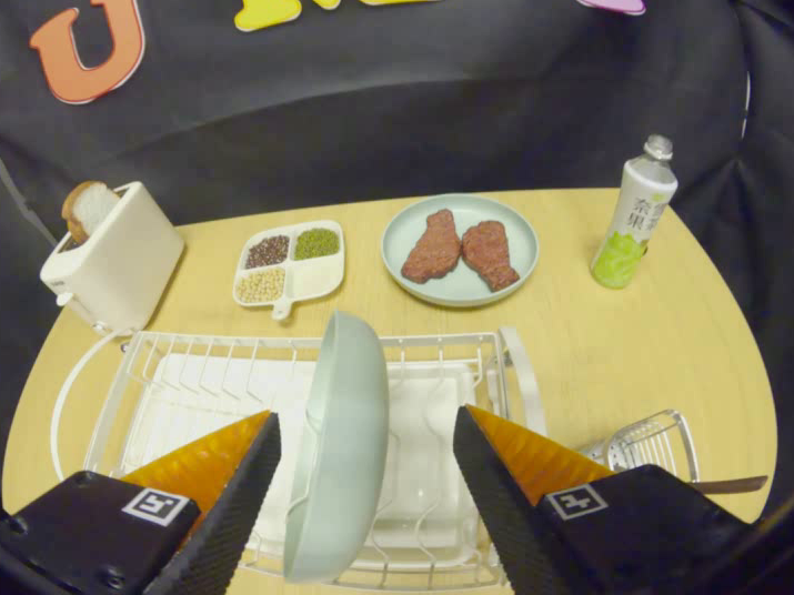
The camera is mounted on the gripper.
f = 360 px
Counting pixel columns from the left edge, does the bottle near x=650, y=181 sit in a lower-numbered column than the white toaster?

no

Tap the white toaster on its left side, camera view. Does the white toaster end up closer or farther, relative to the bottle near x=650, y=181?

closer

